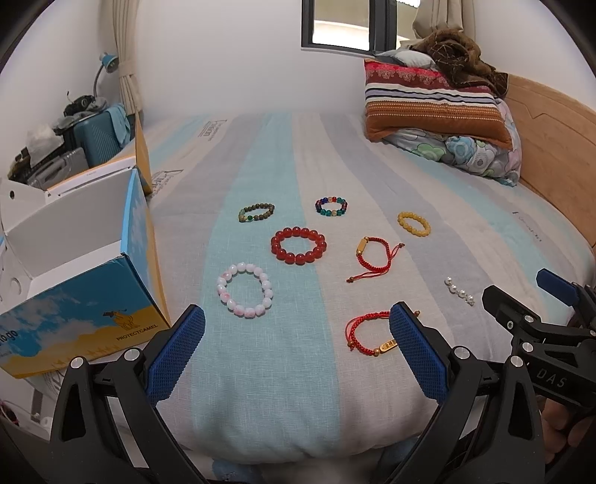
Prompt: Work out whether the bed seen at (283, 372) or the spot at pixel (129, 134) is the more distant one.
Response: The spot at pixel (129, 134), by depth.

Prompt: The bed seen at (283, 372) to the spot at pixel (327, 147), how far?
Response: That's roughly 74.8 centimetres.

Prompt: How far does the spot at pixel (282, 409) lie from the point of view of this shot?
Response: 16.6 centimetres.

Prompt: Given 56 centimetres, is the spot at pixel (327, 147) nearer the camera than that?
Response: Nope.

